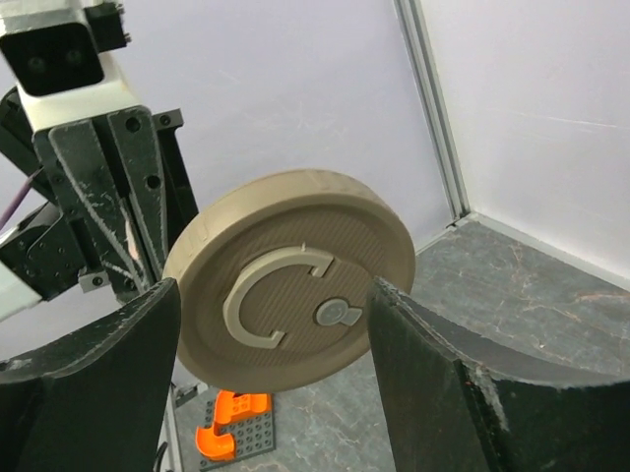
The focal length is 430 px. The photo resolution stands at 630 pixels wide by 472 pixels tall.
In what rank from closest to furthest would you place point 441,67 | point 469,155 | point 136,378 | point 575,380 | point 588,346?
point 575,380 < point 136,378 < point 588,346 < point 441,67 < point 469,155

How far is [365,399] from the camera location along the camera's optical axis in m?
0.652

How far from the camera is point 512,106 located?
2.282 ft

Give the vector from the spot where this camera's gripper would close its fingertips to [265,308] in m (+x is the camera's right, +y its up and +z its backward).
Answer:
(-0.007, -0.014, -0.033)

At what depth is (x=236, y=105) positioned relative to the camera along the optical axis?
0.705m

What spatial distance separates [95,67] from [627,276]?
0.740m

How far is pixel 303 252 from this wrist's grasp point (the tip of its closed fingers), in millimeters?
28

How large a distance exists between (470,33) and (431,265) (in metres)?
0.403

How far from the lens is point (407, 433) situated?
105 millimetres

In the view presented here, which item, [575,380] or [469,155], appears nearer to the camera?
[575,380]

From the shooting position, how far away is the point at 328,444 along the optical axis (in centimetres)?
61.4

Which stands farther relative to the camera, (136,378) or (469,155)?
(469,155)

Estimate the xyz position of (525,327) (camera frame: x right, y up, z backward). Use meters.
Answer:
(0.309, -0.136, -0.656)

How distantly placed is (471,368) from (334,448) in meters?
0.600

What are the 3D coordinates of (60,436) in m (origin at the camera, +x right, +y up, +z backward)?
(-0.040, -0.031, -0.063)

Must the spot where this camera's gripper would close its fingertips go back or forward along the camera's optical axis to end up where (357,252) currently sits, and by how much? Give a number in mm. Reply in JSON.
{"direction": "forward", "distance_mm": 38}

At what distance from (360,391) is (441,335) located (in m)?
0.616

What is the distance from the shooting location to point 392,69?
0.792 metres

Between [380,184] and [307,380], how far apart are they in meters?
0.698

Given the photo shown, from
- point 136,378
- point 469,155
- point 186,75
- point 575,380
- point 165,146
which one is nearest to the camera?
point 575,380

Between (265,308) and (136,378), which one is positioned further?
(265,308)

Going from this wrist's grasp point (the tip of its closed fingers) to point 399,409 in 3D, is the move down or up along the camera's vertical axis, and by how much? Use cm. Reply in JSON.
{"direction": "down", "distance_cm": 2.7}

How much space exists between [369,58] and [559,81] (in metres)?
0.305

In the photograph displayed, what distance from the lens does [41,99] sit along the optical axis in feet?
0.688

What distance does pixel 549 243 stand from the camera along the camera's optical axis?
773mm

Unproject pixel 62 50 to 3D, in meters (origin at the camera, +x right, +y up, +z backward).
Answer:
(-0.124, 0.091, -0.198)

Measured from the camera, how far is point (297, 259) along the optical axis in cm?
17.2
